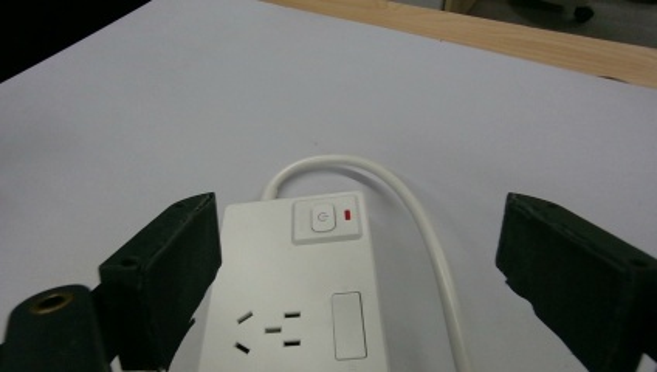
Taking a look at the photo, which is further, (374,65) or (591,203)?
(374,65)

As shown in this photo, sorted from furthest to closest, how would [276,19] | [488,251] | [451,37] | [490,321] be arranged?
1. [276,19]
2. [451,37]
3. [488,251]
4. [490,321]

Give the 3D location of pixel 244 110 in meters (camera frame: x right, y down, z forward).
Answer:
(-0.074, -0.066, 0.296)

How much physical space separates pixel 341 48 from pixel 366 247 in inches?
9.27

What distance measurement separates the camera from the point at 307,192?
0.762ft

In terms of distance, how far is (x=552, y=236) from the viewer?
7.5 cm

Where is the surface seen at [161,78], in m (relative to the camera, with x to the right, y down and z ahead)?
(-0.171, -0.110, 0.345)

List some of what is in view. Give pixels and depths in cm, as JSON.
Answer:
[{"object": "power strip", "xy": [290, 295], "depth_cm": 16.5}]

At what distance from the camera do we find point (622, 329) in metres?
0.061

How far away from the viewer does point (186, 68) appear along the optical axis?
13.79 inches

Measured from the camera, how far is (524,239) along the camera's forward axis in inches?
3.29

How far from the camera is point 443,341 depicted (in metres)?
0.167

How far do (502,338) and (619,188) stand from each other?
12.7 cm

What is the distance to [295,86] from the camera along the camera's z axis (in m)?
0.309

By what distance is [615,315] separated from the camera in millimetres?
62

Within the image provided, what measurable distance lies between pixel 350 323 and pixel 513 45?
326 mm

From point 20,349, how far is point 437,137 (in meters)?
0.245
